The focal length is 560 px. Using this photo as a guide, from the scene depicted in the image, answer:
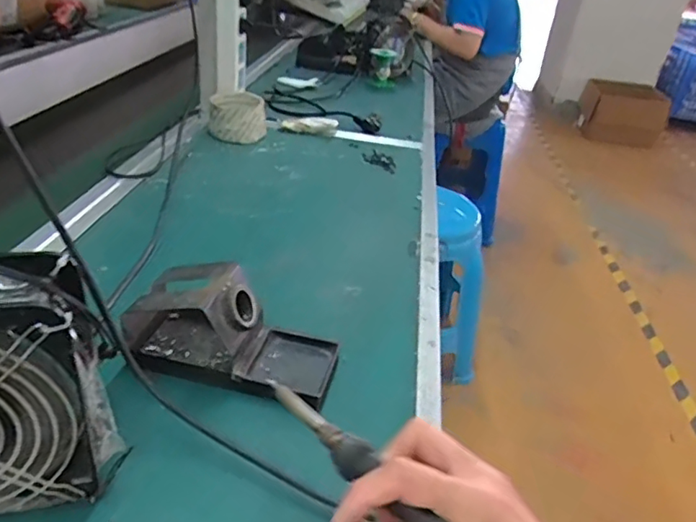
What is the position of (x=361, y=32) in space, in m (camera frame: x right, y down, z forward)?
(0.033, -0.564, 1.388)

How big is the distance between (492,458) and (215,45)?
120.5 centimetres

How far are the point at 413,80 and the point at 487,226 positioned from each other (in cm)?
135.2

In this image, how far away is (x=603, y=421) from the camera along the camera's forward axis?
1495 mm

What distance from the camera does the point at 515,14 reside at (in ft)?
6.29

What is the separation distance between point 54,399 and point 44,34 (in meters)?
1.30

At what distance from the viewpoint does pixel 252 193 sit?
77.0 cm

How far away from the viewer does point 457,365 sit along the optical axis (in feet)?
5.21

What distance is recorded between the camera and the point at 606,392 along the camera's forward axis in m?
1.55

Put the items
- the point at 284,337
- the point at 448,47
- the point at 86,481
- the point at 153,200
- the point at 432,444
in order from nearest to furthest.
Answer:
the point at 432,444
the point at 86,481
the point at 284,337
the point at 153,200
the point at 448,47

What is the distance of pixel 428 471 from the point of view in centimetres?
27.8

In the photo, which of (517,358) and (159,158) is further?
(517,358)

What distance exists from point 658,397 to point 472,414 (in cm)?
58.4

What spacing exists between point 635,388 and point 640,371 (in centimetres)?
12.4

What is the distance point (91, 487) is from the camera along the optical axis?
337 millimetres

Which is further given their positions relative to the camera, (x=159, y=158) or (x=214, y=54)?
(x=214, y=54)

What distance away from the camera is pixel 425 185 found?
81.1 cm

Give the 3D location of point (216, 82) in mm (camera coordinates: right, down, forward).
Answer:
(-222, -301, 948)

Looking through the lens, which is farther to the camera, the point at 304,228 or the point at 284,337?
the point at 304,228

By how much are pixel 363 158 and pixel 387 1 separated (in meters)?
1.91

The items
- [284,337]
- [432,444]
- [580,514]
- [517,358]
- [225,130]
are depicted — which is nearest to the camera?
[432,444]

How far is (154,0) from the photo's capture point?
2020 millimetres

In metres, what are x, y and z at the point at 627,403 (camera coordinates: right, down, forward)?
(0.767, 0.391, 1.543)
